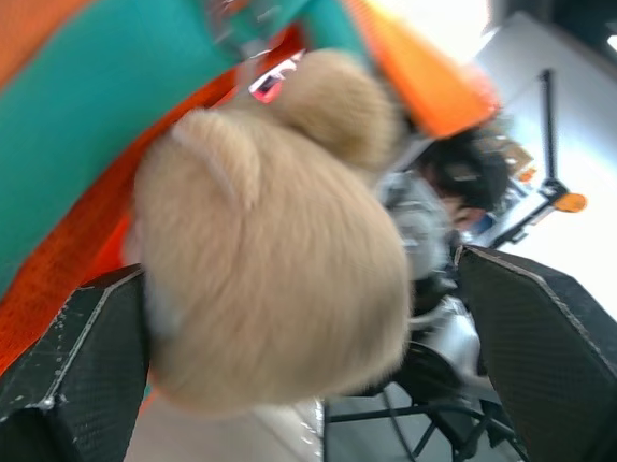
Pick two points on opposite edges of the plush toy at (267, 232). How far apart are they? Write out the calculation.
Physical size ~ 5.6 cm
Endpoints: (135, 250), (388, 216)
Apparent size = sqrt((388 - 135)**2 + (250 - 216)**2) = 255 px
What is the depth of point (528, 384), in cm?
7.3
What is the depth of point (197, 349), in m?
0.086
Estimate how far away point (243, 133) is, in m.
0.088
